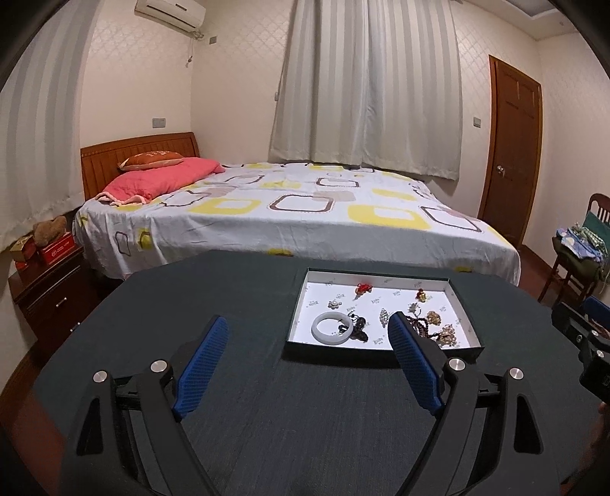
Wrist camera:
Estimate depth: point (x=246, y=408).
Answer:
~0.8ft
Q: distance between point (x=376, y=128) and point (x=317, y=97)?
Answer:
~1.8ft
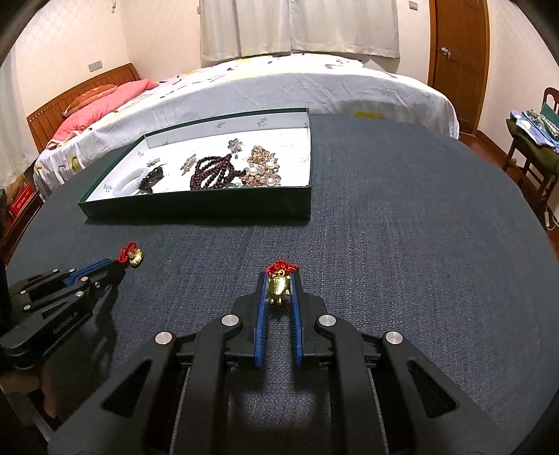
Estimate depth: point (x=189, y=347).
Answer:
~0.2ft
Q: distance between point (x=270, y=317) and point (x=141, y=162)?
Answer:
~1.2ft
